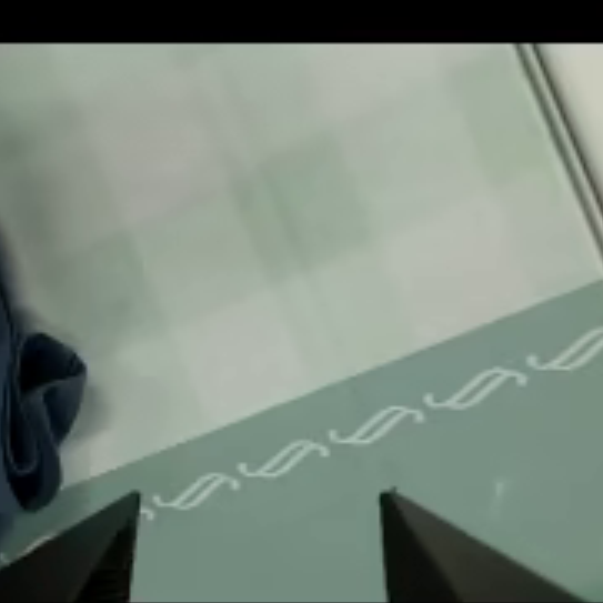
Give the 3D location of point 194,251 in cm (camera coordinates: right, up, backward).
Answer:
(-3.9, 1.8, -28.0)

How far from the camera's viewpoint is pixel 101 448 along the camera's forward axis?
0.284m

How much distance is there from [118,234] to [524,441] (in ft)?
0.536

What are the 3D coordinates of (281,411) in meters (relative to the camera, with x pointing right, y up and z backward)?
(-0.007, -0.040, -0.275)

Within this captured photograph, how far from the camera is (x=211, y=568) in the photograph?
279 mm

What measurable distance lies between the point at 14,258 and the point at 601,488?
228 mm

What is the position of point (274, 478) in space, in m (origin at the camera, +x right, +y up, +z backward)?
(-0.010, -0.065, -0.275)

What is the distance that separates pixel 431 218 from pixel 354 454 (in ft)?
0.286

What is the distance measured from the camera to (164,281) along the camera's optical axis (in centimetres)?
28.1

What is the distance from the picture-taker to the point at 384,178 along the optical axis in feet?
0.897

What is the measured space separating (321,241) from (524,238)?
6.9 cm

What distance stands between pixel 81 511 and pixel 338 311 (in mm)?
126

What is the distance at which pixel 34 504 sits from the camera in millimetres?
283

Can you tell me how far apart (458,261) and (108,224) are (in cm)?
12.7

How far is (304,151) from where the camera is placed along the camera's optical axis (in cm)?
27.7

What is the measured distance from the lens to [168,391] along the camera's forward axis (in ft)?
0.921

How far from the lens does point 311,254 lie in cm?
27.6

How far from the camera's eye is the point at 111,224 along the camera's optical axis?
0.283 metres
